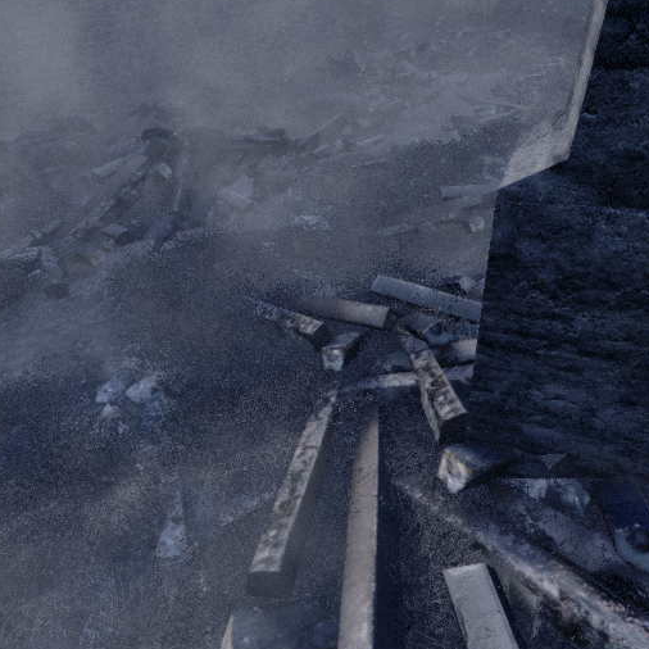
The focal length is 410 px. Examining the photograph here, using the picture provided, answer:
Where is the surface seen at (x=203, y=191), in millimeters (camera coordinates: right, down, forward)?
(-1957, -2197, 6845)

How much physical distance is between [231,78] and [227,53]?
879 millimetres

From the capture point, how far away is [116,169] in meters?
7.15

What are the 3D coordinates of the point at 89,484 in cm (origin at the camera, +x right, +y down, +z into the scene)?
(-158, 108, 298)

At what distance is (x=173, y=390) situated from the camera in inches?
148

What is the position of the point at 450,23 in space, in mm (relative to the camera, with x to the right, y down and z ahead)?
(5079, -12018, 15547)

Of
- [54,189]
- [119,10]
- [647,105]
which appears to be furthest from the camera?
[119,10]

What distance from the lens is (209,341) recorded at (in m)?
3.92

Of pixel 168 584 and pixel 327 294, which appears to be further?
pixel 327 294

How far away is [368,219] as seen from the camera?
5343mm

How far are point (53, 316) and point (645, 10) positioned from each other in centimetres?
573

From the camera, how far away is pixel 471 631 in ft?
6.44

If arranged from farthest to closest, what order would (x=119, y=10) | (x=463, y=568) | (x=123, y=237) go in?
1. (x=119, y=10)
2. (x=123, y=237)
3. (x=463, y=568)

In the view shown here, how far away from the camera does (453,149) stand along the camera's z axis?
6787 millimetres

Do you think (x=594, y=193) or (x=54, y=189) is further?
(x=54, y=189)

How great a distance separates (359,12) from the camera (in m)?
12.8

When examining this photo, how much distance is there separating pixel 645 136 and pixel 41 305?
5.93 metres

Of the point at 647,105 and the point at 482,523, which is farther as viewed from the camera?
the point at 482,523

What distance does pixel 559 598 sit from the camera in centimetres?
201

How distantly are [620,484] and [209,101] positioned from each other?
10.4 metres

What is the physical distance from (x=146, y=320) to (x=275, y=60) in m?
12.0

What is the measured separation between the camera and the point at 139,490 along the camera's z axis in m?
3.04

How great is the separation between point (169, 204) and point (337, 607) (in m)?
6.10
